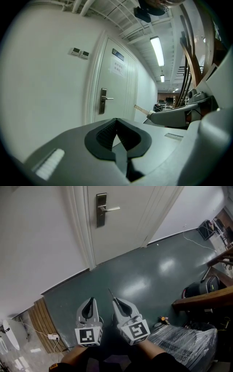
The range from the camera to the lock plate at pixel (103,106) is 67.6 centimeters.
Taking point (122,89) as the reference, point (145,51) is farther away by 45.3 centimeters.
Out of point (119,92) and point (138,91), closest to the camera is point (119,92).
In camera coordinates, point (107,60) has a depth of 69.2 centimeters.
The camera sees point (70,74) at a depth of 41.0 centimeters.
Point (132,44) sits 117.6 centimeters from the camera.
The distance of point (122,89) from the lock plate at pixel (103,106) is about 41.5 centimeters.
